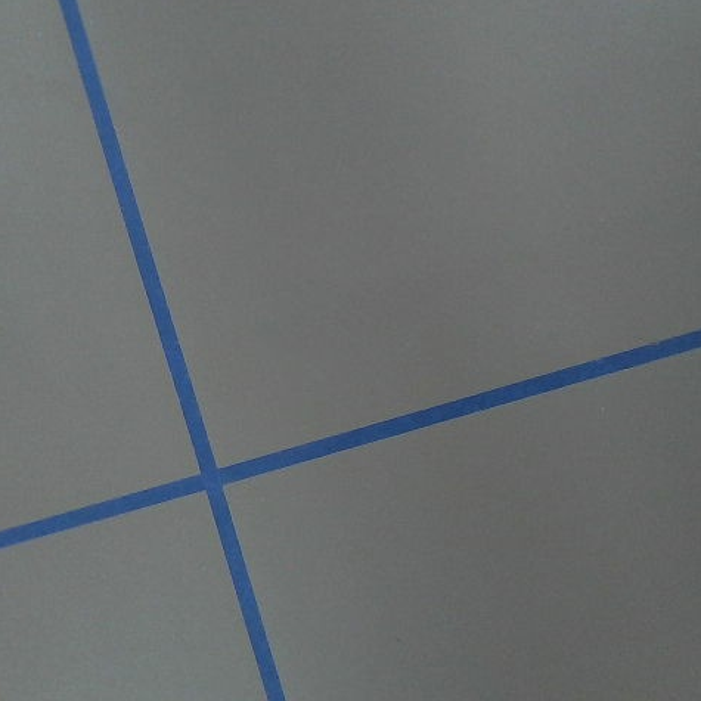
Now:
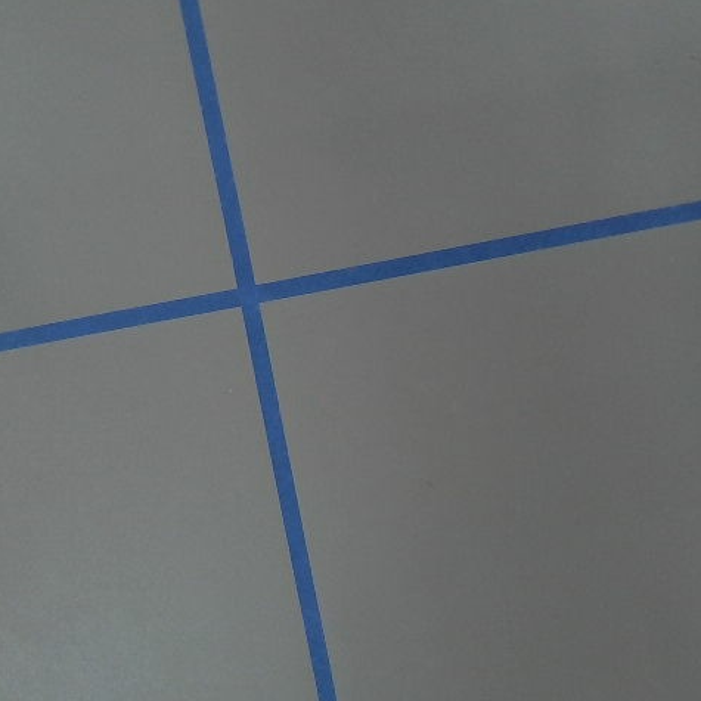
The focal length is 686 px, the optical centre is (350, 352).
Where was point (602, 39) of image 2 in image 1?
[517, 210]
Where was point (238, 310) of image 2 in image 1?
[202, 494]
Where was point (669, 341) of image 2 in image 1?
[615, 485]
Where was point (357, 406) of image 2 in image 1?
[325, 574]
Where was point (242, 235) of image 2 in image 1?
[201, 424]
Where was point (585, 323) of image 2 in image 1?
[532, 476]
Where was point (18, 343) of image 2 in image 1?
[3, 544]
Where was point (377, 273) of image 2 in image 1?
[330, 448]
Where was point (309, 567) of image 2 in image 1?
out of view
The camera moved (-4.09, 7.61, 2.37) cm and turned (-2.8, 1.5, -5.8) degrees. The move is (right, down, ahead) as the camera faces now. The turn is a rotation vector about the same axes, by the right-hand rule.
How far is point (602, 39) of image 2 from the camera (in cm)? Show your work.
In image 1: (517, 210)
Lens distortion: small
Corrected for the turn = (517, 210) rotated by (2.8, -1.5, 5.8) degrees = (515, 193)
Shift in y = 193 − 39 = 154 px
Pixels from centre = 193 − 352 = -159 px
Depth = (focal length × move down − pixels from centre × move ahead) ÷ shift = (686 × 7.61 − (-159) × 2.37) ÷ 154 = (5220.46 − (-376.83)) ÷ 154 = 5597.29 ÷ 154 = 36.3 cm
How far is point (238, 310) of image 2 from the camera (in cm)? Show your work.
In image 1: (202, 494)
Lens distortion: small
Corrected for the turn = (202, 494) rotated by (2.8, -1.5, 5.8) degrees = (173, 444)
Shift in y = 444 − 310 = 134 px
Pixels from centre = 444 − 352 = 92 px
Depth = (focal length × move down − pixels from centre × move ahead) ÷ shift = (686 × 7.61 − 92 × 2.37) ÷ 134 = (5220.46 − 218.04) ÷ 134 = 5002.42 ÷ 134 = 37.3 cm
